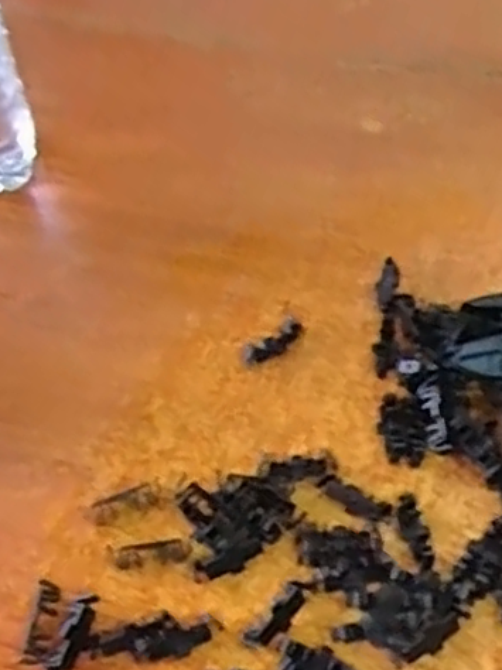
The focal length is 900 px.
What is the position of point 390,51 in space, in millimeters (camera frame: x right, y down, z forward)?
(95, -191, 620)

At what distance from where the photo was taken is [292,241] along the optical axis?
1.636 ft

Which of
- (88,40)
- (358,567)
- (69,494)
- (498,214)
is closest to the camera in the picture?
(358,567)

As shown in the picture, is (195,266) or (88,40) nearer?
(195,266)

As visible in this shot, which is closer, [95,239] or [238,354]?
[238,354]

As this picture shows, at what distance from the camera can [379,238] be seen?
500 mm

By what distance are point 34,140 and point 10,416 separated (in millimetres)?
196

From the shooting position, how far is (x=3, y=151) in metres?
0.538

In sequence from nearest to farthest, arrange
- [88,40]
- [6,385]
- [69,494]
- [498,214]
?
1. [69,494]
2. [6,385]
3. [498,214]
4. [88,40]

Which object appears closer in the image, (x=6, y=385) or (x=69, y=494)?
(x=69, y=494)

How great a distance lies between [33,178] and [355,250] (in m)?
0.206

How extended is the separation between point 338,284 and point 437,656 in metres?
0.207

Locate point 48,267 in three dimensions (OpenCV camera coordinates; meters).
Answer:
(-0.112, -0.037, 0.506)

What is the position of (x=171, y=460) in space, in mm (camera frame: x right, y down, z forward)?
(-37, 58, 417)

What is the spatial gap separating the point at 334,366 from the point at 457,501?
0.303 feet

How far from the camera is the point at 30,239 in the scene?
0.524 metres

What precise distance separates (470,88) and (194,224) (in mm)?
214

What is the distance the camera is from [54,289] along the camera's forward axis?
0.493 metres

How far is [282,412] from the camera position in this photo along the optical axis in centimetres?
42.7

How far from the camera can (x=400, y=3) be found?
0.653 m

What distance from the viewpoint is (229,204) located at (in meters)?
0.517

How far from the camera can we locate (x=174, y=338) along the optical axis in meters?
0.463

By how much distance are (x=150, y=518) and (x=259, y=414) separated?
0.073 m
